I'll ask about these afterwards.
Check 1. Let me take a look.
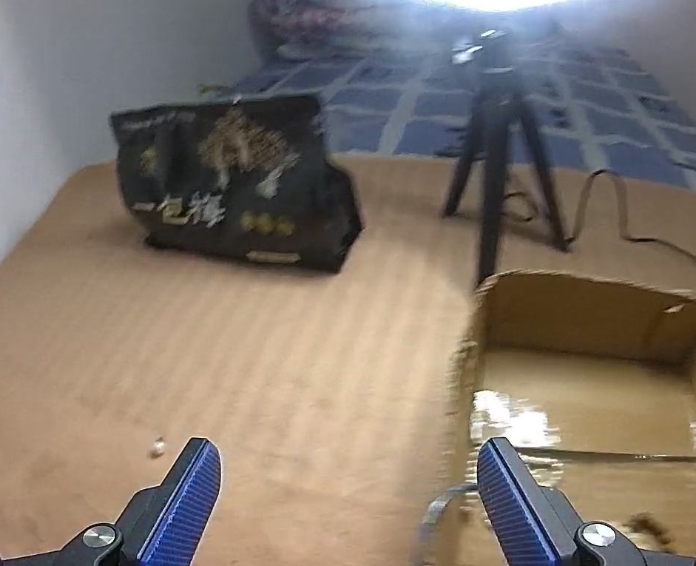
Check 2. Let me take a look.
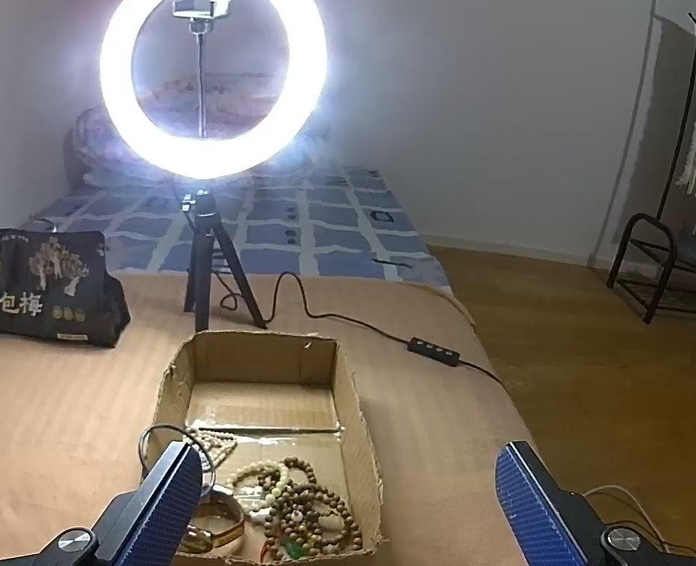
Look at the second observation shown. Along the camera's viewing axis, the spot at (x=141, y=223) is 94.8 centimeters out.
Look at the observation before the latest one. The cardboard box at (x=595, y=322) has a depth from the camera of 26.3 centimeters.
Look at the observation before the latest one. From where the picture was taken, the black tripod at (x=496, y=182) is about 30.9 centimeters away.
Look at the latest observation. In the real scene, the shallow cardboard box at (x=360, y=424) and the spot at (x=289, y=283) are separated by 38.2 centimeters, point to point.
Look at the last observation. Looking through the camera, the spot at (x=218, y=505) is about 33.1 centimeters away.
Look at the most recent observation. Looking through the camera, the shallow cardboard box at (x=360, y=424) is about 38.2 centimeters away.
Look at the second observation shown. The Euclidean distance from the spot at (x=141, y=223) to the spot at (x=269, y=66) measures 77.3 centimeters.
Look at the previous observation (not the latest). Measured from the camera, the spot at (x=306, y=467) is 25.1 centimeters away.
